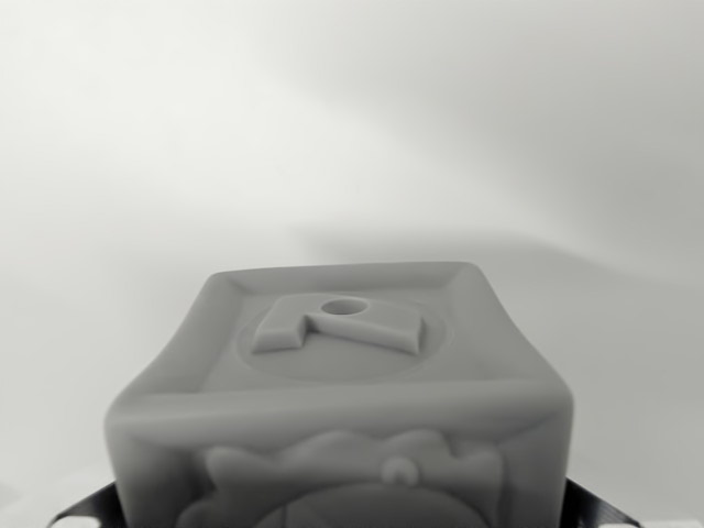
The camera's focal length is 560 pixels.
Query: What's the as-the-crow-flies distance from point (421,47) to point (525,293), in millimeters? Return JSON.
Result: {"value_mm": 70}
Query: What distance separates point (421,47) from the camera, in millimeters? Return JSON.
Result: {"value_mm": 137}
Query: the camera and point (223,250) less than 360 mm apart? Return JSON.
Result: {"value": true}
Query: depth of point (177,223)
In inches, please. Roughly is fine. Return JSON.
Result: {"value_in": 6}
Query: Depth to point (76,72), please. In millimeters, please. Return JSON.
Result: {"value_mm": 139}
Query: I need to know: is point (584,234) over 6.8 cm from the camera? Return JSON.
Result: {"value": true}
